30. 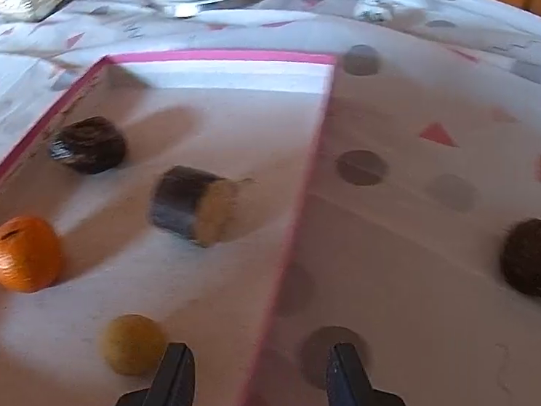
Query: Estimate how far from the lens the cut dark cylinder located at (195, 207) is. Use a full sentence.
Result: Along the camera's viewing axis, the cut dark cylinder located at (195, 207) is 7.8 inches out.
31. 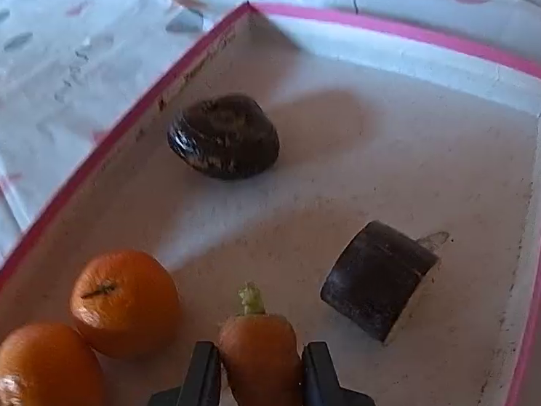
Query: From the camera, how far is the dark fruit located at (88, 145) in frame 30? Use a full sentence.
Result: Relative to the camera, the dark fruit located at (88, 145) in frame 30 sits at a depth of 9.7 inches.
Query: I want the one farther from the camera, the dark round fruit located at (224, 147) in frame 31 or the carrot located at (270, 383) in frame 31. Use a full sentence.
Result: Of the dark round fruit located at (224, 147) in frame 31 and the carrot located at (270, 383) in frame 31, the one with the larger depth is the dark round fruit.
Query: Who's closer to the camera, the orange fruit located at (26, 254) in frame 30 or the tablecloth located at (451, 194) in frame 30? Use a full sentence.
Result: Out of the orange fruit located at (26, 254) in frame 30 and the tablecloth located at (451, 194) in frame 30, closest to the camera is the orange fruit.
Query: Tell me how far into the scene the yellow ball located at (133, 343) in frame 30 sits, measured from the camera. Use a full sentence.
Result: The range from the camera to the yellow ball located at (133, 343) in frame 30 is 6.6 inches.
